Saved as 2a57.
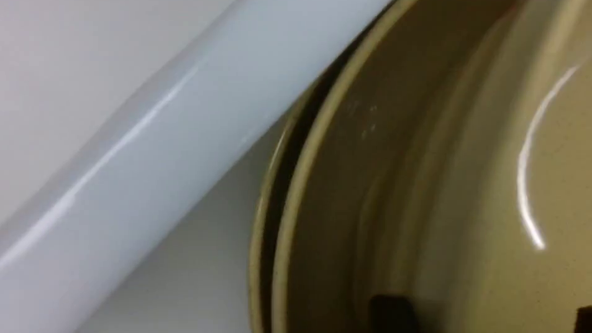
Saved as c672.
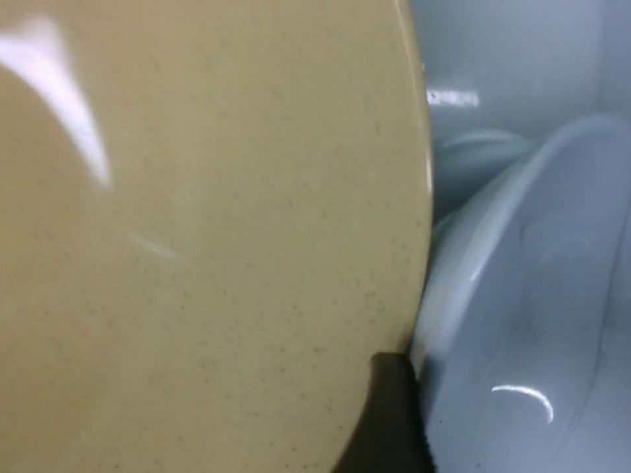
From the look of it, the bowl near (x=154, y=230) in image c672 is 0.172 metres from the camera.
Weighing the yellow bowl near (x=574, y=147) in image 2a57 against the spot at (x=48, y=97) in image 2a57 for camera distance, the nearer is the yellow bowl near (x=574, y=147) in image 2a57.
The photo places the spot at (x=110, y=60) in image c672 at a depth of 0.166 metres.
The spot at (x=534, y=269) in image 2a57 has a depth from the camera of 0.176 metres.
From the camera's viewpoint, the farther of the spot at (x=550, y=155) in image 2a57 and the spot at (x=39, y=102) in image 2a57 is the spot at (x=39, y=102) in image 2a57.
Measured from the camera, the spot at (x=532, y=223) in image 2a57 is 0.176 metres away.
